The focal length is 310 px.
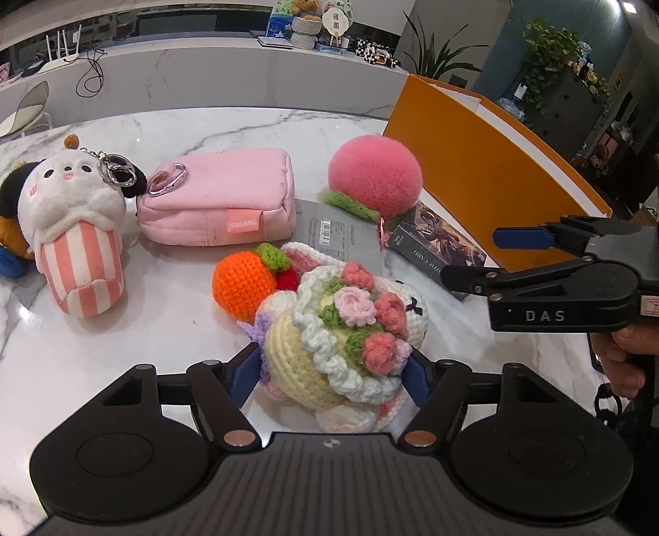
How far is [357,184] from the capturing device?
245 mm

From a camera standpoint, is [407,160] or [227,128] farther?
[227,128]

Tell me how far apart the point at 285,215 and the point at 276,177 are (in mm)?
31

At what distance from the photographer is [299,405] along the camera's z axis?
0.169 m

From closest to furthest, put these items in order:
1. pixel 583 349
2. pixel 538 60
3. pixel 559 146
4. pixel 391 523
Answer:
pixel 391 523 < pixel 583 349 < pixel 538 60 < pixel 559 146

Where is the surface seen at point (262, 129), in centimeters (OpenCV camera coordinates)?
(-8.9, -18.7, 35.6)

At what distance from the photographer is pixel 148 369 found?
83mm

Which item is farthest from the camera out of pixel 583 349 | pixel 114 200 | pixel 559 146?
pixel 559 146

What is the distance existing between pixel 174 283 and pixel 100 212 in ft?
0.242

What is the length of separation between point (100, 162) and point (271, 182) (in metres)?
0.125

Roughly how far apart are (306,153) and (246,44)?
3.870 ft

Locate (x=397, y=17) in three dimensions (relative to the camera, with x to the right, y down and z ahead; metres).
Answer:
(0.377, -1.480, 1.268)

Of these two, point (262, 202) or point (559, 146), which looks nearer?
point (262, 202)

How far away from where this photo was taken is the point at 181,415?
13.6 centimetres

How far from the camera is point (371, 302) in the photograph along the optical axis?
11.3cm

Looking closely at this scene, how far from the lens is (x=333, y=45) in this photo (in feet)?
4.010

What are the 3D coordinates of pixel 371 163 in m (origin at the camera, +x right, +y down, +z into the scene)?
(0.032, -0.092, 0.240)

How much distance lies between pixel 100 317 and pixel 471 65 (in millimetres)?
1742

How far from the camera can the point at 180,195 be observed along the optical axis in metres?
0.187

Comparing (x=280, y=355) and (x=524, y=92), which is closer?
(x=280, y=355)

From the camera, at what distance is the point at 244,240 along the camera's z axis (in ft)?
0.645

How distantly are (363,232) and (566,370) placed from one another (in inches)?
10.34

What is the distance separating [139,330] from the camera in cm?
16.7
